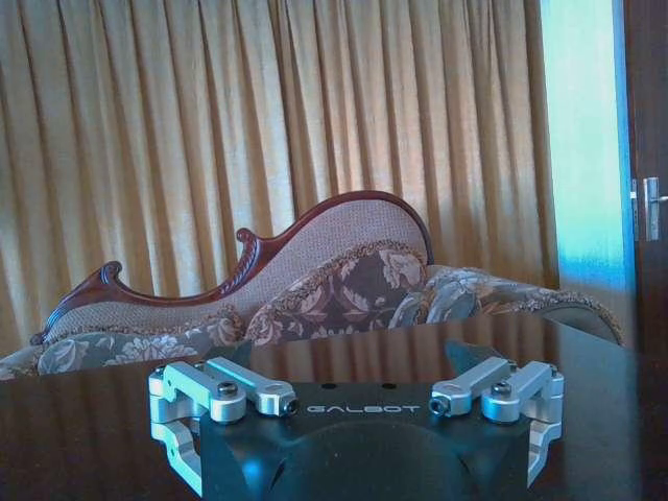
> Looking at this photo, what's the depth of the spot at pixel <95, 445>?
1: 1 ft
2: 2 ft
1: 1 ft
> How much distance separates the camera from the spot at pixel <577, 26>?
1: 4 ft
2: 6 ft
2: 6 ft
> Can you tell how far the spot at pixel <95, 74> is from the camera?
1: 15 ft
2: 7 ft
2: 7 ft
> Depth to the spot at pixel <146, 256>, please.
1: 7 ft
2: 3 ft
1: 7 ft
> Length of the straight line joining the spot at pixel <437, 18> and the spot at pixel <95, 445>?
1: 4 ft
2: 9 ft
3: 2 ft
2: 9 ft
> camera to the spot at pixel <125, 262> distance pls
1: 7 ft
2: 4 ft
1: 7 ft
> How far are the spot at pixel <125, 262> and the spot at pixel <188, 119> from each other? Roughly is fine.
3 ft
